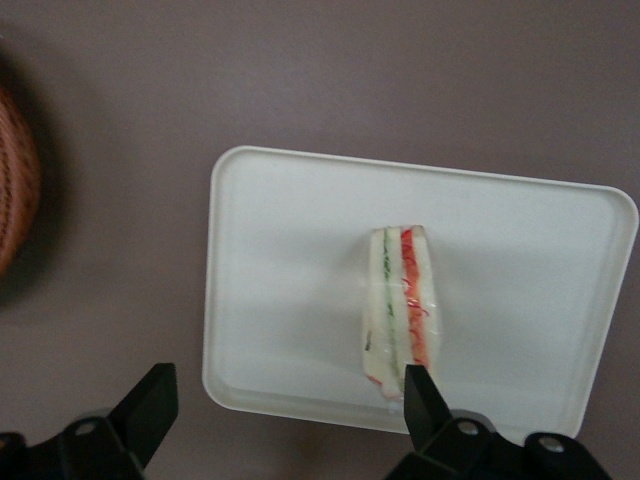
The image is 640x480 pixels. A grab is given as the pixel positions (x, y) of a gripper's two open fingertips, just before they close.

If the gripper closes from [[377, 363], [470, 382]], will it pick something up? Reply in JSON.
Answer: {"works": false, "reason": "finger_hits_object"}

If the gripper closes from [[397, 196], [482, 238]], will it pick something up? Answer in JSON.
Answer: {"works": false, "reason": "misses"}

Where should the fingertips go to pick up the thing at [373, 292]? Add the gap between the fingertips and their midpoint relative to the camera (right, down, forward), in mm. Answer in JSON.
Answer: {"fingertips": [[351, 315], [446, 316]], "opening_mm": 81, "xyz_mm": [66, 61, 337]}

